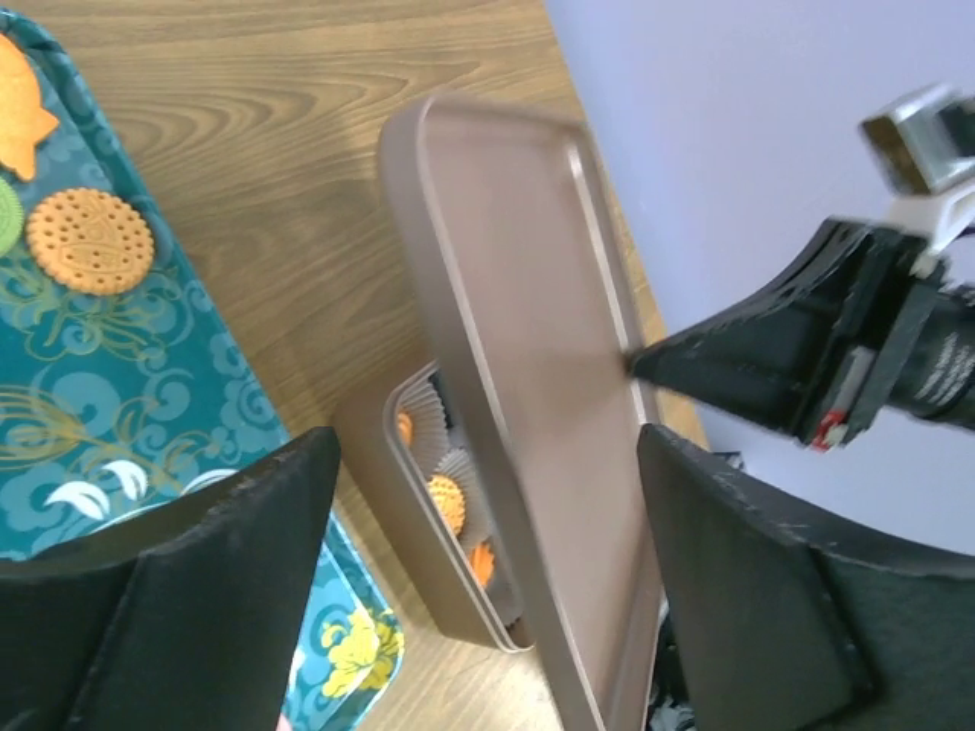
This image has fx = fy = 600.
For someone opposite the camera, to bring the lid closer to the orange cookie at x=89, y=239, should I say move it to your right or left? right
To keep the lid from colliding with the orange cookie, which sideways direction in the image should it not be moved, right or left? left
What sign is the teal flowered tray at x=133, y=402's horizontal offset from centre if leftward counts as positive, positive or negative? positive
